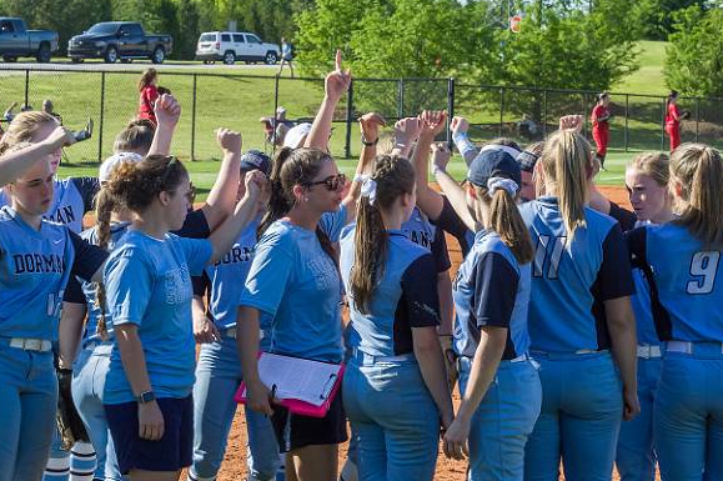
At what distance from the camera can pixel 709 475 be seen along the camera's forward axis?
4.97 m

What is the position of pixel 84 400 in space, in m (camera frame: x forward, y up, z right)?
(4.78, -0.65, -1.13)

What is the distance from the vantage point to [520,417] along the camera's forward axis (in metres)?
4.57

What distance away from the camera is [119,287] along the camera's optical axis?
451cm

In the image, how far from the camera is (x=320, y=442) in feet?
16.2

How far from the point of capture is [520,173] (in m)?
5.00

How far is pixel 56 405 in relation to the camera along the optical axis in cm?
511

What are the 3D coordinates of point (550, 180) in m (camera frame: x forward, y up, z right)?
(4.88, 0.25, 0.79)

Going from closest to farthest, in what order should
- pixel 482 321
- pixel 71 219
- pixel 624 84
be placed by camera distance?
pixel 482 321 → pixel 71 219 → pixel 624 84

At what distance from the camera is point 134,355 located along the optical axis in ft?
14.7

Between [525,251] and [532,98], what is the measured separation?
148 ft

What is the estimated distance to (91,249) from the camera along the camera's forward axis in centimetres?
500

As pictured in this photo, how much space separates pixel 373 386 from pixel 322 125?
1.85 meters

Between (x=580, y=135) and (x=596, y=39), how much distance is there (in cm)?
5198

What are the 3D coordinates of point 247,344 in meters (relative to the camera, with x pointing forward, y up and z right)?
(4.88, -0.43, -0.47)

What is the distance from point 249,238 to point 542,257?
1.64 m

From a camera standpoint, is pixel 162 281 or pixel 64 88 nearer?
pixel 162 281

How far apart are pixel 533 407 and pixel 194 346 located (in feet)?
4.60

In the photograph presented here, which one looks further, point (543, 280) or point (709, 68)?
point (709, 68)

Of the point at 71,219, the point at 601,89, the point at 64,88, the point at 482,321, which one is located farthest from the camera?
the point at 601,89

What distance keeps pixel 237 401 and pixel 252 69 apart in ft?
180

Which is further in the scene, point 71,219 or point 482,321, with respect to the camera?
point 71,219

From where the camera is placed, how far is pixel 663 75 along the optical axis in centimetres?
6510
